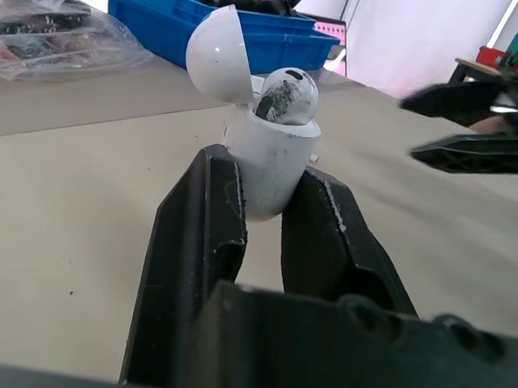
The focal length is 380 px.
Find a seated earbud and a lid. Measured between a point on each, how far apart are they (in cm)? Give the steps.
Seated earbud: pixel (289, 97), depth ~ 8.3 cm
Lid: pixel (218, 51), depth ~ 7.7 cm
Gap in the image plane ~ 1.7 cm
Depth gap = 8.3 - 7.7 = 0.6 cm
Straight-line distance = sqrt(gap in the image plane**2 + depth gap**2) = sqrt(1.7**2 + 0.6**2) = 1.8 cm
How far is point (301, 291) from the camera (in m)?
0.075
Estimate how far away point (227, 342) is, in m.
0.043
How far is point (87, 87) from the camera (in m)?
0.363
